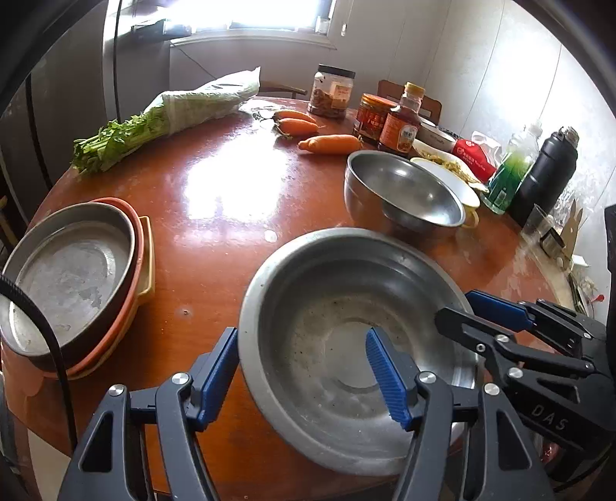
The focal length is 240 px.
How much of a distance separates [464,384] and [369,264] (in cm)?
10.4

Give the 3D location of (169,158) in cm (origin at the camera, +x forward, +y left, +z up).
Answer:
(26.1, 18.8, 15.3)

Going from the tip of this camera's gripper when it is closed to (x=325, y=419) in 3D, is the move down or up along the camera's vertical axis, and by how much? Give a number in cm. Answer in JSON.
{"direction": "down", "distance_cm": 4.7}

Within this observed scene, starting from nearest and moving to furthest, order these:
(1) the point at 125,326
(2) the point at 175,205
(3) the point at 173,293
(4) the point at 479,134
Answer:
(1) the point at 125,326, (3) the point at 173,293, (2) the point at 175,205, (4) the point at 479,134

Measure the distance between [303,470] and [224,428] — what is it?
0.050 m

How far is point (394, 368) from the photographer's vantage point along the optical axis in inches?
3.28

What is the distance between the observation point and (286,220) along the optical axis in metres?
0.215

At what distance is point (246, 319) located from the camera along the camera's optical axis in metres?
0.103

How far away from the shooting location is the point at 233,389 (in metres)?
0.119

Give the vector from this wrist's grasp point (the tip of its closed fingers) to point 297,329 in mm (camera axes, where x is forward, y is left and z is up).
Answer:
(10, 5, -1)

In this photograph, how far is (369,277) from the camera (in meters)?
0.165

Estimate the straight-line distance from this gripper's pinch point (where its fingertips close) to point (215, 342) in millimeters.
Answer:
57

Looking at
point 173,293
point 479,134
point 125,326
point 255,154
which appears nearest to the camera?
point 125,326

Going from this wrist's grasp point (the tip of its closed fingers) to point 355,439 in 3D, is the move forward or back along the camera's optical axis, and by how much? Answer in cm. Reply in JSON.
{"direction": "back", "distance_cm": 3.2}

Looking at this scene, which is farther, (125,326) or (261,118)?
(261,118)

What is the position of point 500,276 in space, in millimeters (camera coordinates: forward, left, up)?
(232, -256, -9)

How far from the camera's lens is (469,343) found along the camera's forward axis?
10.4 cm

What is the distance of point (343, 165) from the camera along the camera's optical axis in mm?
313

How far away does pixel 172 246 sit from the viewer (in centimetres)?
17.3

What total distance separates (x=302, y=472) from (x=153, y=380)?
10.1 centimetres

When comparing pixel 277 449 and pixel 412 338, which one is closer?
pixel 277 449

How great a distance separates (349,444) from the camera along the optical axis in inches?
3.57

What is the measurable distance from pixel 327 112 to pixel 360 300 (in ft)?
1.677

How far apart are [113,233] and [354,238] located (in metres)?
0.181

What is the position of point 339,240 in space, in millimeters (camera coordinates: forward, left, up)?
(151, -22, 19)

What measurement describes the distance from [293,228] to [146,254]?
0.126 m

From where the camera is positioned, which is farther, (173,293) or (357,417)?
(173,293)
